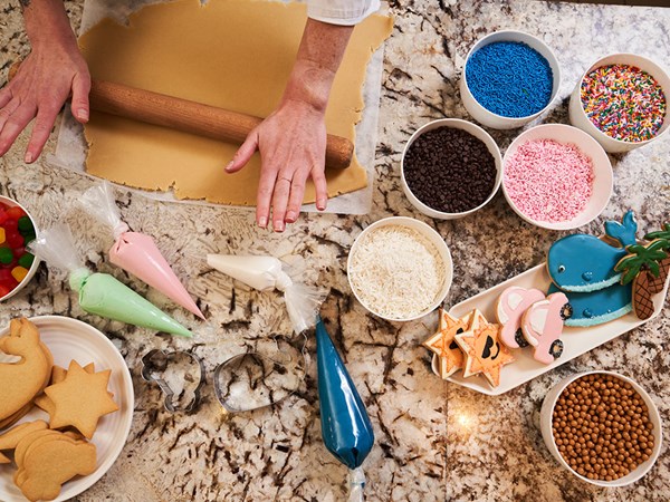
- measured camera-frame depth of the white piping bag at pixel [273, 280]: 1070 mm
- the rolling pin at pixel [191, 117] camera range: 1082 mm
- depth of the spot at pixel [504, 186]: 1086 mm
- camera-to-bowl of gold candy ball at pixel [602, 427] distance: 1052 mm
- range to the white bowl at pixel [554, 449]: 1041 mm
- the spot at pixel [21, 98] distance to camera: 1057 mm
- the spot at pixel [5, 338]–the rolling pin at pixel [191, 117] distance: 343 mm
